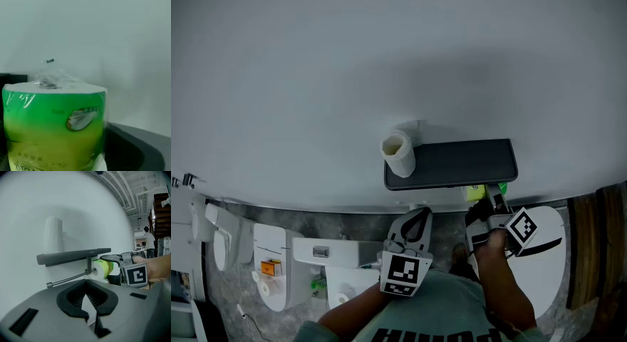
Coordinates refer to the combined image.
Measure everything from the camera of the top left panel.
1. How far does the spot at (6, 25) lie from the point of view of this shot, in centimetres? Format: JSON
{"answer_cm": 11.6}
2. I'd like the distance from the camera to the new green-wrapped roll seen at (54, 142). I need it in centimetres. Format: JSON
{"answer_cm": 5.1}
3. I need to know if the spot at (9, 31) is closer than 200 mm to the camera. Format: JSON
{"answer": true}
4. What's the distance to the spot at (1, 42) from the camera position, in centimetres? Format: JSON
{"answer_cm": 11.9}
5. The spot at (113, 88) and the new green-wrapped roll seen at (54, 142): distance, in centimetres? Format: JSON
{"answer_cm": 15.1}
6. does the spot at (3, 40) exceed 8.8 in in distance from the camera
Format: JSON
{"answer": false}
